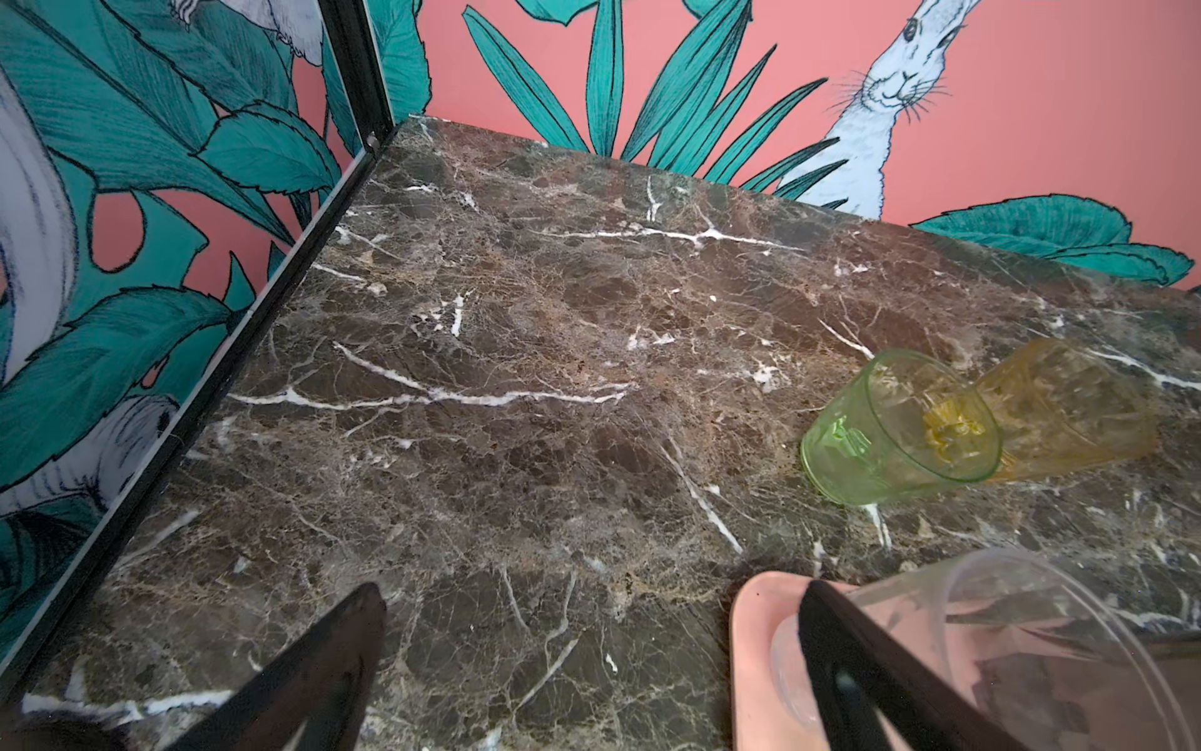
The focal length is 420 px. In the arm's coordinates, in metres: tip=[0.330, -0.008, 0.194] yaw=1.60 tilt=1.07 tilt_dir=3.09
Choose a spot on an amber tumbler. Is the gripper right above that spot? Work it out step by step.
Amber tumbler: pixel (1069, 434)
Spot straight below the gripper: (538, 645)
Gap right in the image ≈ 0.322 m
Gap up in the image ≈ 0.099 m
Image right, in the arm's axes = (cos(yaw), sin(yaw)) = (cos(1.60), sin(1.60)) = (-0.029, 1.000)
Image up, in the arm's axes = (-sin(yaw), cos(yaw)) = (-1.000, -0.029)
Move = gap right × image right + gap up × image up = 0.322 × (-0.029, 1.000) + 0.099 × (-1.000, -0.029) = (-0.108, 0.319) m
Goal = tip + move = (0.330, -0.008) + (-0.108, 0.319) = (0.222, 0.311) m
Length of the move = √((-0.108)² + 0.319²) = 0.337 m
Lined up (within 0.02 m)? 0.337 ≥ 0.02, so no
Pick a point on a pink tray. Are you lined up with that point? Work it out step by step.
Pink tray: pixel (769, 596)
Spot straight below the gripper: (538, 645)
Gap right in the image ≈ 0.144 m
Gap up in the image ≈ 0.023 m
Image right, in the arm's axes = (cos(yaw), sin(yaw)) = (cos(1.60), sin(1.60)) = (-0.029, 1.000)
Image up, in the arm's axes = (-sin(yaw), cos(yaw)) = (-1.000, -0.029)
Move = gap right × image right + gap up × image up = 0.144 × (-0.029, 1.000) + 0.023 × (-1.000, -0.029) = (-0.027, 0.143) m
Goal = tip + move = (0.330, -0.008) + (-0.027, 0.143) = (0.303, 0.135) m
Length of the move = √((-0.027)² + 0.143²) = 0.146 m
Lined up (within 0.02 m)? 0.146 ≥ 0.02, so no
